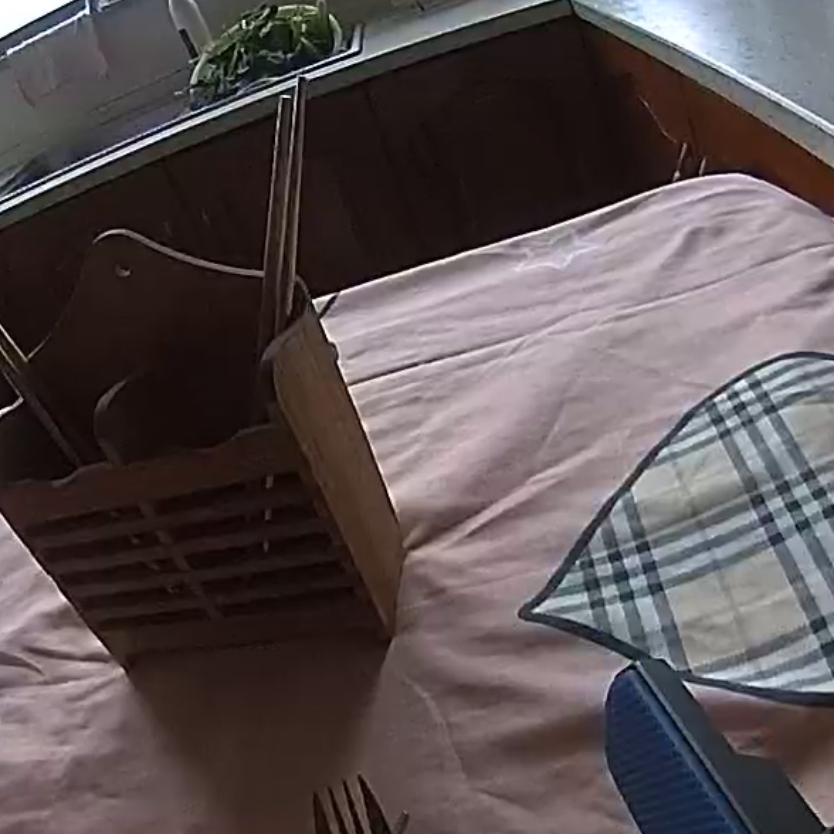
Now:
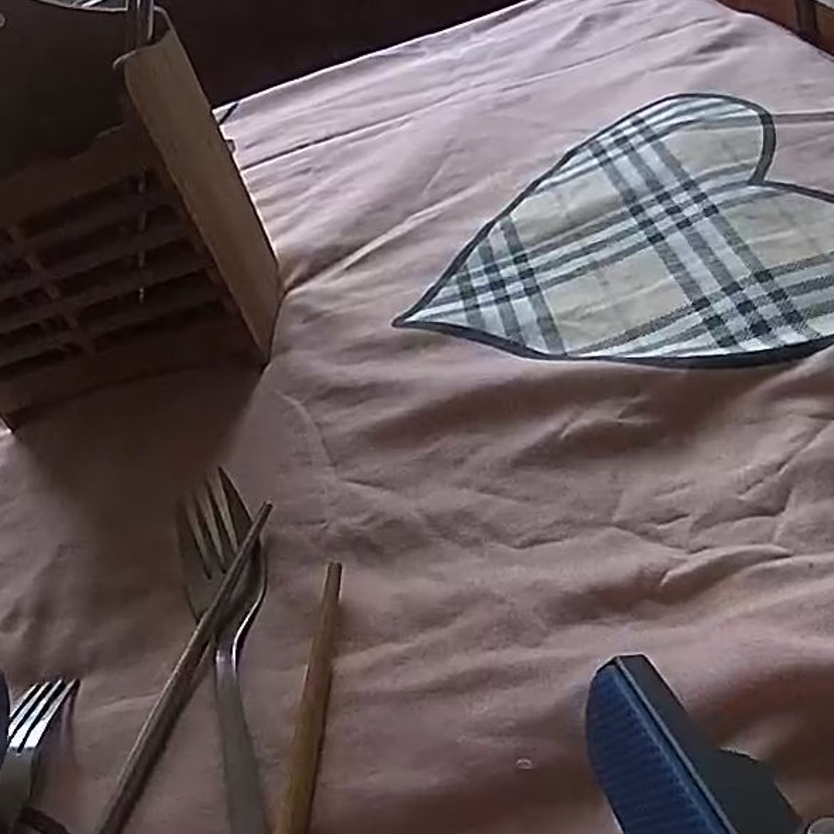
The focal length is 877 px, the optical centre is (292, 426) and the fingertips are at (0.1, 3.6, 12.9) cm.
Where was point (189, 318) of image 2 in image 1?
[318, 598]
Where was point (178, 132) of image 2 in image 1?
[318, 425]
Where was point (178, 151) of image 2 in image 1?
[317, 443]
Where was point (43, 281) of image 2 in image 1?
[171, 553]
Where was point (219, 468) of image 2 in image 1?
[357, 774]
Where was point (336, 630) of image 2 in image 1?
out of view
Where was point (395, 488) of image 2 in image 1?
[526, 805]
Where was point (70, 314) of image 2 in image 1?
[196, 583]
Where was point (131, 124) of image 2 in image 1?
[274, 425]
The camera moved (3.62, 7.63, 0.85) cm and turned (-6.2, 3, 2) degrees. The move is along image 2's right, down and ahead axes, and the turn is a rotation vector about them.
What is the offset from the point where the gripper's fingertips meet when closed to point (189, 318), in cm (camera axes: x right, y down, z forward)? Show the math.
In image 1: (318, 598)
Lens distortion: small
Corrected for the turn = (318, 598) rotated by (6.2, -3, -2) degrees = (276, 501)
Parallax in y = 501 - 318 = 183 px
Pixels from centre = 501 - 426 = 75 px
Depth = (focal length · move down - pixels from centre · move ahead) / parallax = (877 · 7.63 - 75 · 0.85) / 183 = (6691.51 - 63.75) / 183 = 6627.76 / 183 = 36.2 cm
Right of the camera = (x - centre x) · depth / focal length = (189 - 292) · 36.2 / 877 = -4.3 cm
Down from the camera = (y - centre y) · depth / focal length = (318 - 426) · 36.2 / 877 = -4.5 cm
From the fingertips = (right, down, depth) - fingertips = (-4.3, -4.5, 36.2) - (0.1, 3.6, 12.9) = (-4.4, -8.1, 23.3) cm
Between the fingers? no
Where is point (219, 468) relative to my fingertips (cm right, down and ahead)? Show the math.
In image 1: (357, 774)
Lens distortion: too large to triangulate
Depth ≈ 29.5 cm
Right of the camera = (x - centre x) · depth / focal length = (219 - 292) · 29.5 / 877 = -2.5 cm
Down from the camera = (y - centre y) · depth / focal length = (468 - 426) · 29.5 / 877 = 1.4 cm
From the fingertips = (right, down, depth) - fingertips = (-2.5, 1.4, 29.5) - (0.1, 3.6, 12.9) = (-2.6, -2.2, 16.6) cm
Between the fingers? no
